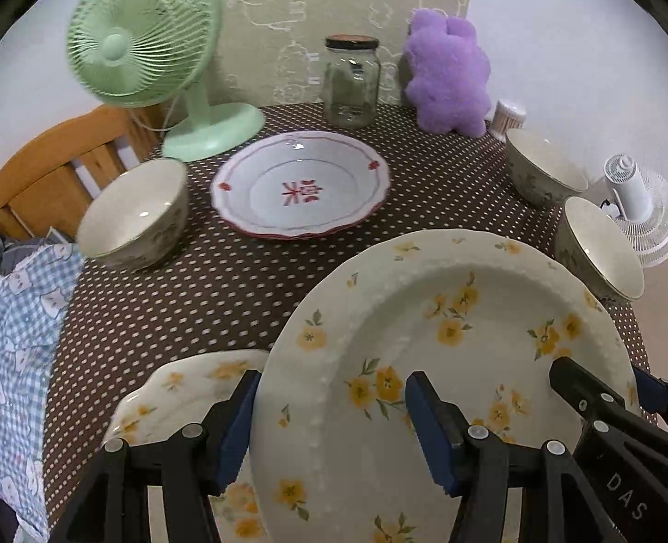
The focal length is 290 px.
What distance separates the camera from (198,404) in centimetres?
15.5

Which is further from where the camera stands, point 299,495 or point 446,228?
point 446,228

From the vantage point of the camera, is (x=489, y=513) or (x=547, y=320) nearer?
(x=489, y=513)

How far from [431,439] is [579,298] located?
0.124 metres

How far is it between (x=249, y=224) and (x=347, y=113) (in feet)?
0.783

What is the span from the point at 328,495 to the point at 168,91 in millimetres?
393

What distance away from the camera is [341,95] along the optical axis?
0.329 meters

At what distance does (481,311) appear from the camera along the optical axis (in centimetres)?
13.4

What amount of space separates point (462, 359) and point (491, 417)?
0.034 metres

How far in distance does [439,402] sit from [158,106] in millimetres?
608

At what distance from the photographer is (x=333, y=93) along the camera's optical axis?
33.2 centimetres

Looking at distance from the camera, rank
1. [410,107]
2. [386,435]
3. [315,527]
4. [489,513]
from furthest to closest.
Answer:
[410,107] → [386,435] → [315,527] → [489,513]

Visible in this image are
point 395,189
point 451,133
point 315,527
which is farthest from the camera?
point 451,133

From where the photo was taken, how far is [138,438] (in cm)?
13.4

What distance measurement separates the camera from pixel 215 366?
0.507 ft

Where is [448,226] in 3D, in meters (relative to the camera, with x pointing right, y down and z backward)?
(0.115, -0.047, -0.269)

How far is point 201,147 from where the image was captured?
34.5cm

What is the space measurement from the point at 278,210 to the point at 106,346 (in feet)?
0.700

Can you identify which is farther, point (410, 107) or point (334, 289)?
point (410, 107)

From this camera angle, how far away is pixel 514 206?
297 mm

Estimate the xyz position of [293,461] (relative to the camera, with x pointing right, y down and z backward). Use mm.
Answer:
(-14, 65, -81)

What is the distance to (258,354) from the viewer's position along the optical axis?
0.158 m

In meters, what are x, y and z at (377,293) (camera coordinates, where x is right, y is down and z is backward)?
(0.019, 0.009, -0.121)
